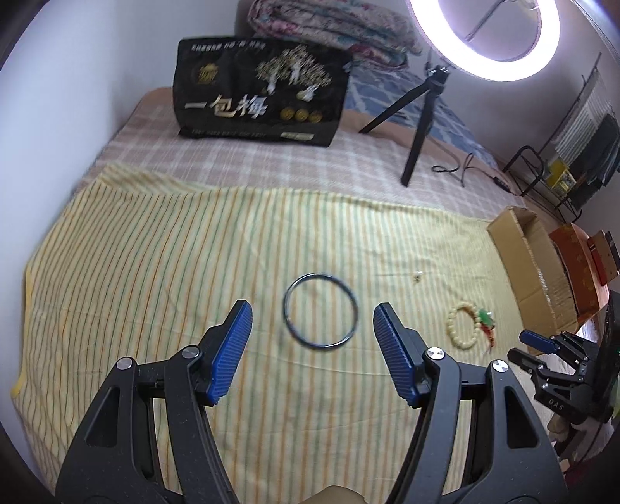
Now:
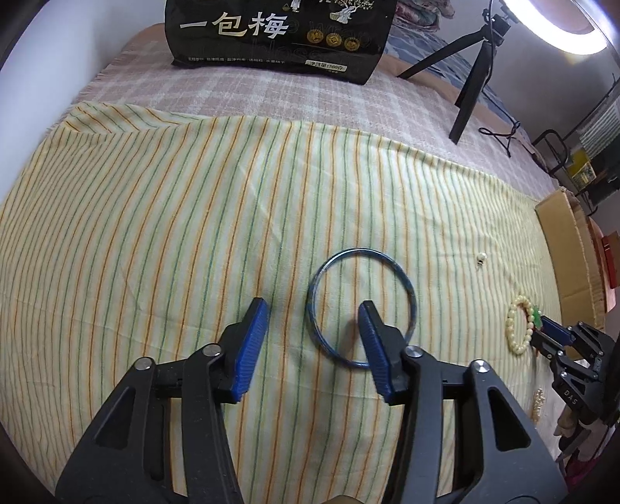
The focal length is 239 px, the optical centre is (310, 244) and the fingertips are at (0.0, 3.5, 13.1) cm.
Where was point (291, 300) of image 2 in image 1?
[274, 304]
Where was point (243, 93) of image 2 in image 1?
[236, 166]
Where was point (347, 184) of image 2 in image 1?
[308, 232]
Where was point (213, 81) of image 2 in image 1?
[214, 154]
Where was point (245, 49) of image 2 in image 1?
[236, 125]
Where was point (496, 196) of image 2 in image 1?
[440, 225]
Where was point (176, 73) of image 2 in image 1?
[184, 143]
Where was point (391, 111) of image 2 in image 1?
[347, 169]
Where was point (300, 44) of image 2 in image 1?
[276, 121]
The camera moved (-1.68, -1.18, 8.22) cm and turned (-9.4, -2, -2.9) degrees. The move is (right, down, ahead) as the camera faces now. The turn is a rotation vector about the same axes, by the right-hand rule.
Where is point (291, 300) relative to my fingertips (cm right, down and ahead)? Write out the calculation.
In image 1: (274, 304)
Lens distortion: small
With the camera's turn undone = (274, 304) rotated by (9.4, 2, 2.9) degrees = (281, 262)
Parallax in y = 262 − 300 = -38 px
Pixels from centre = 262 − 244 = 18 px
Depth = (focal length × move down − pixels from centre × move ahead) ÷ parallax = (239 × (-1.18) − 18 × 8.22) ÷ (-38) = (-282.02 − 147.96) ÷ (-38) = -429.98 ÷ (-38) = 11.3 cm
Right of the camera = (x − centre x) × depth ÷ focal length = (291 − 310) × 11.3 ÷ 239 = -0.9 cm
Down from the camera = (y − centre y) × depth ÷ focal length = (300 − 244) × 11.3 ÷ 239 = 2.6 cm
Offset = (right, down, depth) − fingertips = (-0.9, 2.6, 11.3) − (0.0, 3.5, 13.1) = (-0.9, -0.9, -1.8) cm
Between the fingers? maybe
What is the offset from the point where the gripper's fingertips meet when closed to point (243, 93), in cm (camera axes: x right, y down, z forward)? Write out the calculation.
In image 1: (236, 166)
Lens distortion: too large to triangulate
Depth by eye ≈ 17.5 cm
Right of the camera ≈ -5.9 cm
Down from the camera ≈ -13.4 cm
Offset = (right, down, depth) − fingertips = (-5.9, -13.4, 17.5) − (0.0, 3.5, 13.1) = (-5.9, -16.9, 4.4) cm
Between the fingers? no
